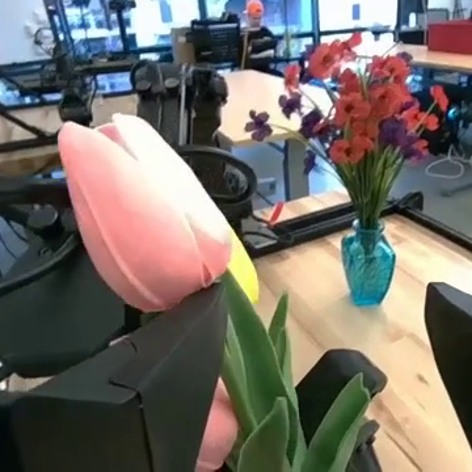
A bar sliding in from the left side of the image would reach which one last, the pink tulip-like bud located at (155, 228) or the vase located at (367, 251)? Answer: the vase
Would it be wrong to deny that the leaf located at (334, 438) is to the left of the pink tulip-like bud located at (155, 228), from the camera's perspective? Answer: no
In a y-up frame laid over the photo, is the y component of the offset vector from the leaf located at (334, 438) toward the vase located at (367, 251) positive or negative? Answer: positive
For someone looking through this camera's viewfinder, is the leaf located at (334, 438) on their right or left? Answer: right
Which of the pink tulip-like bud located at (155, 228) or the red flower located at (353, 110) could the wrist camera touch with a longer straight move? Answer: the red flower
